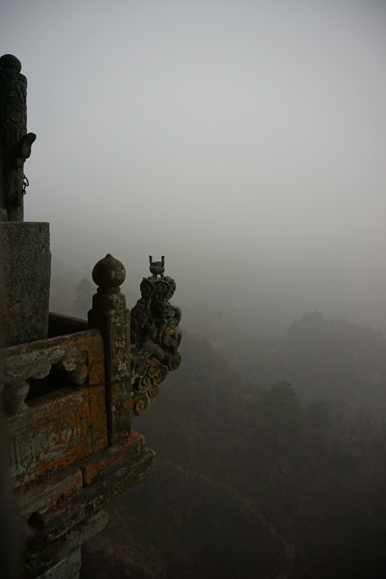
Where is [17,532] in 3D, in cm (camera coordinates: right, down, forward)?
(-130, 181, 241)

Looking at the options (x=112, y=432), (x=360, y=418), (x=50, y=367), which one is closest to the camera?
(x=50, y=367)

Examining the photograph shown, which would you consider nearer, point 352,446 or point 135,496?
point 135,496

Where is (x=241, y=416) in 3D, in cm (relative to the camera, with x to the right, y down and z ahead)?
(608, 1591, 4075)

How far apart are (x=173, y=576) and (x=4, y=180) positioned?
25154 mm

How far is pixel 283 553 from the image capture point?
24.4 metres

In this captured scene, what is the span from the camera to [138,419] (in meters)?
35.9

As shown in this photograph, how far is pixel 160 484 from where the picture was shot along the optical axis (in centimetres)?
2866

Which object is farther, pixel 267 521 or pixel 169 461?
pixel 169 461

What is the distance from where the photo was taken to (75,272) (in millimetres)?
77562

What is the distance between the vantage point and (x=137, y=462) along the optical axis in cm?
332

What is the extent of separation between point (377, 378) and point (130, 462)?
239 ft

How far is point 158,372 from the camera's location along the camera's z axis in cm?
401

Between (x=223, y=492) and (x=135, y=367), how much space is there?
31472 millimetres

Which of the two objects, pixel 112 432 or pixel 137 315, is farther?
pixel 137 315

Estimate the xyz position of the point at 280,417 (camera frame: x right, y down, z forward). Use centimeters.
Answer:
(975, 1419, 3594)

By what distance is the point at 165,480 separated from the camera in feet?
96.4

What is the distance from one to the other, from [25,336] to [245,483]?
3404 centimetres

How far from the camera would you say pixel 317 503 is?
29.9 m

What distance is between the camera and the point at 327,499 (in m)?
30.3

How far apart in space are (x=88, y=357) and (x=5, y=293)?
86 centimetres

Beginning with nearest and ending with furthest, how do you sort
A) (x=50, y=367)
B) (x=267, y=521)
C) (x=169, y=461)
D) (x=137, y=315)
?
(x=50, y=367)
(x=137, y=315)
(x=267, y=521)
(x=169, y=461)

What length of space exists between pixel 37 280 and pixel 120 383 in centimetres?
125
